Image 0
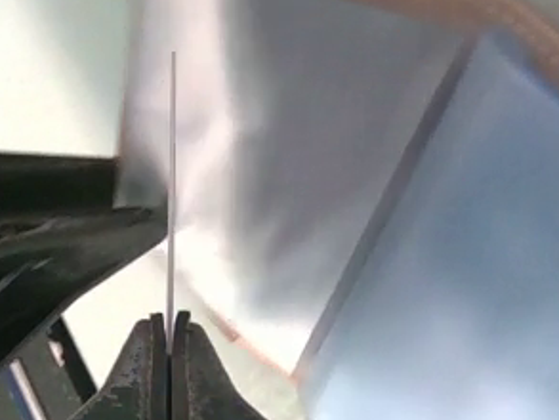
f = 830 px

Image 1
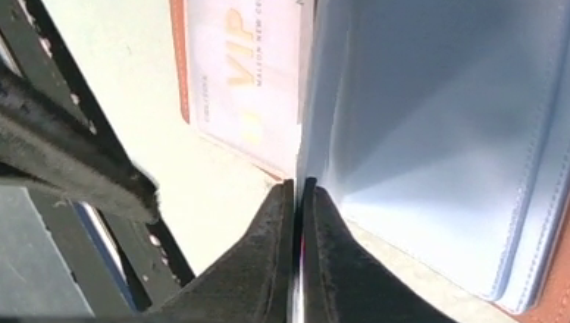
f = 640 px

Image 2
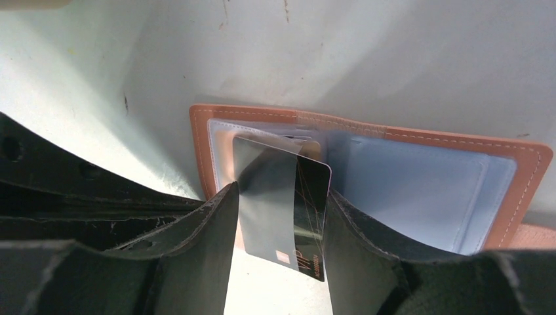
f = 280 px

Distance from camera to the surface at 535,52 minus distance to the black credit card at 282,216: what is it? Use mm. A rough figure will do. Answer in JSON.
{"estimate_mm": -49}
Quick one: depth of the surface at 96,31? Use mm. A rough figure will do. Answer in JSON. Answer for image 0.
{"estimate_mm": 245}
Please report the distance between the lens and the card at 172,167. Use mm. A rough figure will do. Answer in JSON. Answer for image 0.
{"estimate_mm": 193}
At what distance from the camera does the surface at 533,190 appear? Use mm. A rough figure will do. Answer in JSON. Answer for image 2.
{"estimate_mm": 124}
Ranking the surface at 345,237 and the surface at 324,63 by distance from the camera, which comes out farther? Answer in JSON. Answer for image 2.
{"estimate": "surface at 324,63"}
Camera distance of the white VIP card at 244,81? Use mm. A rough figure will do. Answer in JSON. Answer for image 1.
{"estimate_mm": 207}
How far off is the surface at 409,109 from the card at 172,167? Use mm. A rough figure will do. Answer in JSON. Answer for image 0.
{"estimate_mm": 63}
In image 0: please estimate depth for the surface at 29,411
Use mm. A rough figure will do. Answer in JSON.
{"estimate_mm": 361}
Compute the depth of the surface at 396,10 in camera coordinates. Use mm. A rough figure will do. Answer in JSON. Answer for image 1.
{"estimate_mm": 153}
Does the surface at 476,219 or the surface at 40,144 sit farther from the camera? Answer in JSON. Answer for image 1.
{"estimate": "surface at 476,219"}
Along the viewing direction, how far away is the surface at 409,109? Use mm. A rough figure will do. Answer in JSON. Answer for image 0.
{"estimate_mm": 154}
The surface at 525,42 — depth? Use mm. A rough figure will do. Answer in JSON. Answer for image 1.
{"estimate_mm": 133}
